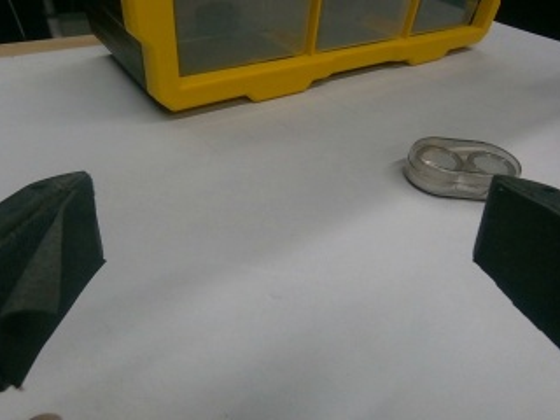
(1) Could you estimate how far the spot at pixel (67, 321) is from the camera?
Options: 284 millimetres | 566 millimetres | 142 millimetres
Solution: 142 millimetres
(2) How far does the spot at pixel (403, 191) lie from the point of view of this shot?
Options: 54 millimetres | 227 millimetres | 26 millimetres | 110 millimetres
Solution: 227 millimetres
(3) Determine the distance from the spot at pixel (504, 335) to the spot at pixel (317, 74).
Options: 493 millimetres | 1024 millimetres | 237 millimetres | 114 millimetres
Solution: 237 millimetres
(4) Let me know whether the spot at pixel (361, 303) is farther from the camera than 200 millimetres.
Options: Yes | No
Solution: No
(5) How much distance lies between the spot at pixel (11, 58) and the spot at pixel (35, 200), point to point?
Options: 632 millimetres | 345 millimetres | 1157 millimetres
Solution: 345 millimetres
